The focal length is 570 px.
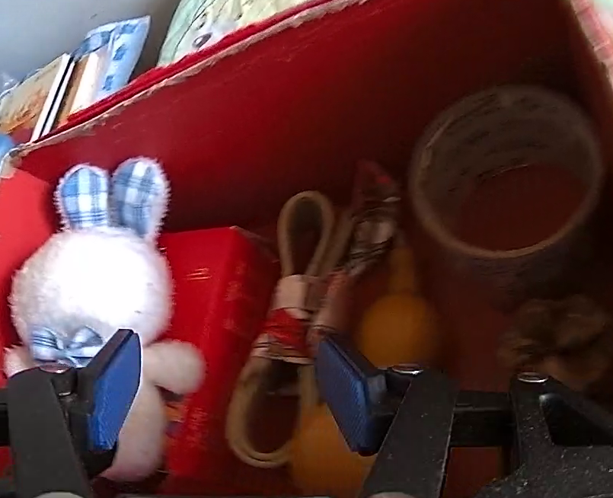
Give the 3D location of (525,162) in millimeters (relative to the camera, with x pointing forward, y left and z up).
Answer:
(256, -105, 39)

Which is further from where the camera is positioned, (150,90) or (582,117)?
(150,90)

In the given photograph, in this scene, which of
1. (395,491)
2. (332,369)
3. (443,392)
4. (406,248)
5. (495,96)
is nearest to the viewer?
(395,491)

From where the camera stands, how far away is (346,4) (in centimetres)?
19.8

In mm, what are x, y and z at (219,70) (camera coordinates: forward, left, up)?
(230, 36, 75)

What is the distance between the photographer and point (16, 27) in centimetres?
71.1

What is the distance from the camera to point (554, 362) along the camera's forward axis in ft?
0.620

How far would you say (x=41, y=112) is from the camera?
54.3 cm

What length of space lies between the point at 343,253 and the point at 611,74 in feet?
0.531

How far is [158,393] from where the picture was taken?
24.8 centimetres

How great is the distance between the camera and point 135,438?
231 mm

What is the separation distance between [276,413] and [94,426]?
0.169 meters

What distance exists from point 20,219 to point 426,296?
21.6cm

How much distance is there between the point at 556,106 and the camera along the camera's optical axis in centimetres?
21.4

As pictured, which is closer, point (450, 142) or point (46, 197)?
point (450, 142)

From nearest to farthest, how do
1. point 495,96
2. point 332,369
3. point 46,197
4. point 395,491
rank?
point 395,491, point 332,369, point 495,96, point 46,197

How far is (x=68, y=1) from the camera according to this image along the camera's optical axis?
668 mm

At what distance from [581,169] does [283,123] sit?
0.444ft

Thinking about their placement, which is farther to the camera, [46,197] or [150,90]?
[46,197]

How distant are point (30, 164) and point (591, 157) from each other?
0.278m

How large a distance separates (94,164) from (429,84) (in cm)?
17.7

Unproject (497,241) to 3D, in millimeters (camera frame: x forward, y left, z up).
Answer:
(252, -88, 3)

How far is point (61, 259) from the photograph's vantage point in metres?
0.237
